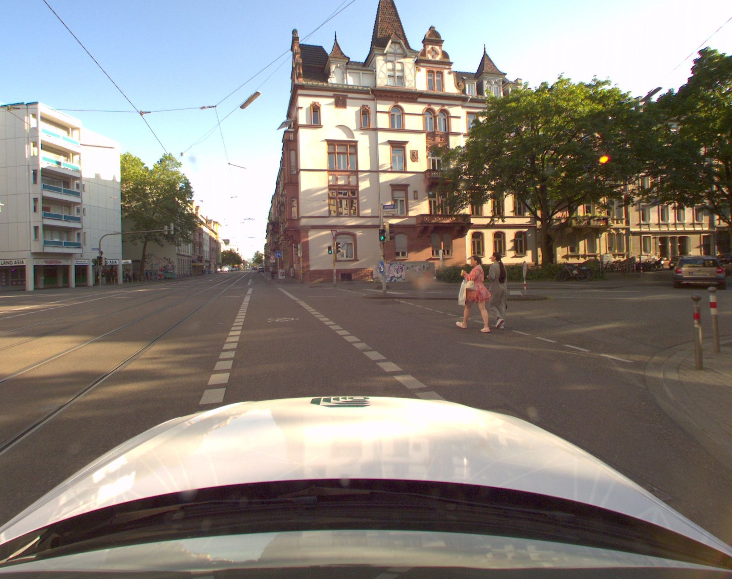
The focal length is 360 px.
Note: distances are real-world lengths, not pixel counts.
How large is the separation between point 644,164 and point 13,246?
52685 millimetres

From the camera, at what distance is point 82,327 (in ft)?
31.1

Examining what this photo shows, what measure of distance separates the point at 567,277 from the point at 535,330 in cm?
1816

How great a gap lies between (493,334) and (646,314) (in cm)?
555

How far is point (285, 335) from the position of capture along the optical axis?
25.1 feet

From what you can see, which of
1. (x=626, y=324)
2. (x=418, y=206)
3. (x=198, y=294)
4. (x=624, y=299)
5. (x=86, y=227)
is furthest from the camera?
(x=86, y=227)

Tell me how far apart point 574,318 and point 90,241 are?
158 feet

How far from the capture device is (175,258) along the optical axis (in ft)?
194

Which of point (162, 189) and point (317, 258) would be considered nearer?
point (317, 258)

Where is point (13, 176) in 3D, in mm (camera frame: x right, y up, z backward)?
(-34634, 10882, -31563)

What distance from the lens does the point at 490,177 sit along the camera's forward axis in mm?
22965

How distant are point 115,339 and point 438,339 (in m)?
7.04

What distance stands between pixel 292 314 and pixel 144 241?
194ft

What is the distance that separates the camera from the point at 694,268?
18836 millimetres

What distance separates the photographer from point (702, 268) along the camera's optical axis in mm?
18629

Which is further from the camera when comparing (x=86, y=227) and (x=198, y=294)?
(x=86, y=227)

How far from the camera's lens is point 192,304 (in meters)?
15.4

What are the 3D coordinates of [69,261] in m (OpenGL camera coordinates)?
(-32.66, 2.97, -36.67)

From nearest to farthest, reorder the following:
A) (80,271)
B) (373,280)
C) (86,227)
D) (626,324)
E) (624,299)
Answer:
(626,324), (624,299), (373,280), (86,227), (80,271)

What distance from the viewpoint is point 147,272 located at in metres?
57.4

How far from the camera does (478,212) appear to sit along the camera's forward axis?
36.8m

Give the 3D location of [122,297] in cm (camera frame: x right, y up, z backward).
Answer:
(-1491, -48, -2081)

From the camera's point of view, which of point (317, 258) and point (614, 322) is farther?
point (317, 258)
